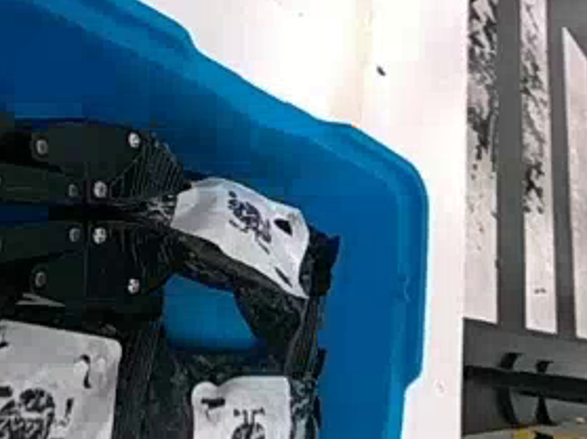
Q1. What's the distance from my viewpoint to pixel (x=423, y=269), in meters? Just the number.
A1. 0.258

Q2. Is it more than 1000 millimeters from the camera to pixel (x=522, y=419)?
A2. Yes

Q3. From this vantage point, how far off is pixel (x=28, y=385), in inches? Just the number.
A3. 6.2

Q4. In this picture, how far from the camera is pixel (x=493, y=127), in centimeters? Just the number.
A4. 221.2

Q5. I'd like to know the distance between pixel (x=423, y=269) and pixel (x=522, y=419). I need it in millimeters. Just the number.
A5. 2208

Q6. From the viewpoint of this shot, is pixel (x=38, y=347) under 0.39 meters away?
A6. Yes

